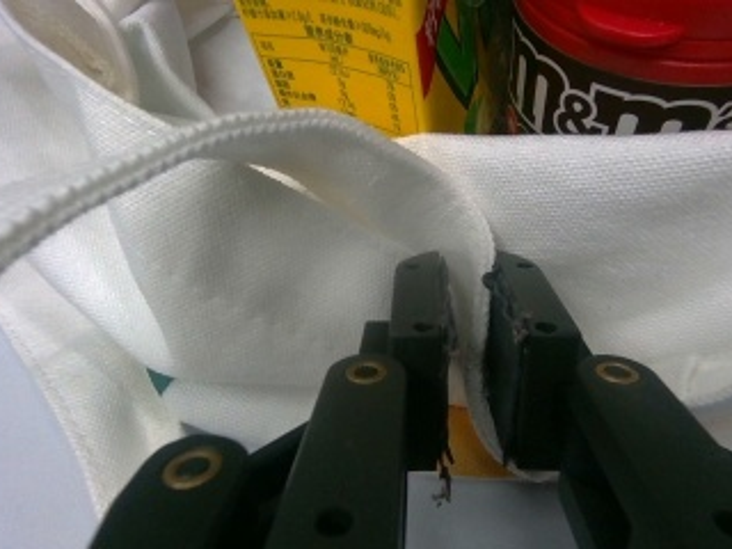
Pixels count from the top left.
**Question:** For my depth test, please say which of the point at column 723, row 74 and the point at column 62, row 497 is the farther object.
**Answer:** The point at column 62, row 497.

**Question:** Looking at this photo, what's the depth of the point at column 467, row 312?
**Answer:** Around 9.1 cm.

**Question:** Between the point at column 200, row 284 and the point at column 595, row 369, which is at greater depth?
**Answer:** The point at column 200, row 284.

**Question:** Estimate the camera's range to the point at column 371, row 275.
**Answer:** Around 9.3 cm.

**Question:** How far is the point at column 271, row 282 located from the point at column 723, row 74?
**Answer:** Around 9.0 cm.

